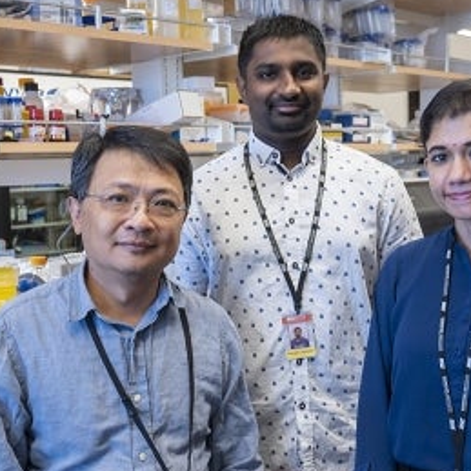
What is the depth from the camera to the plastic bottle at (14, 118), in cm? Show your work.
Edges: (15, 95), (14, 140)
True size across the line of sight ≈ 10.9 cm
Size in pixels = √((15 − 14)² + (140 − 95)²) = 45 px
Focal length ≈ 850 px
Depth = focal length × true size / size in pixels = 850 × 10.9 / 45 = 205.9 cm
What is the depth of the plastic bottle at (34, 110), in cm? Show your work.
Edges: (31, 79), (36, 141)
True size across the line of sight ≈ 15.6 cm
Size in pixels = √((36 − 31)² + (141 − 79)²) = 62 px
Depth = focal length × true size / size in pixels = 850 × 15.6 / 62 = 213.9 cm
